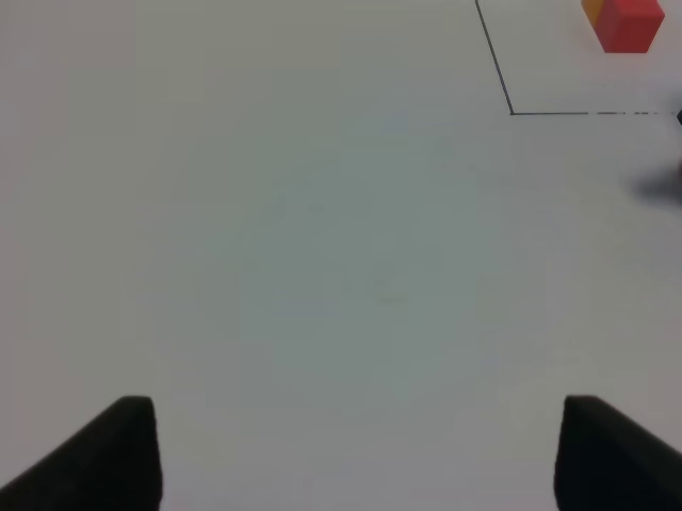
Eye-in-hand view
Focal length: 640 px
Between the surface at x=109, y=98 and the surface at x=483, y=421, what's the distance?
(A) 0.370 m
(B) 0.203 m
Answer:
A
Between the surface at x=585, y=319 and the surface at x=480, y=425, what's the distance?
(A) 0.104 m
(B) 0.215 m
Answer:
A
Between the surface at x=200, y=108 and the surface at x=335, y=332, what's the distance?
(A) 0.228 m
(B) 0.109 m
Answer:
A
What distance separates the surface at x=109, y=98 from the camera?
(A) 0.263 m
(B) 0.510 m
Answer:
B
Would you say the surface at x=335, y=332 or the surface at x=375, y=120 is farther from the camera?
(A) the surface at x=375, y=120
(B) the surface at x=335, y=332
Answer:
A
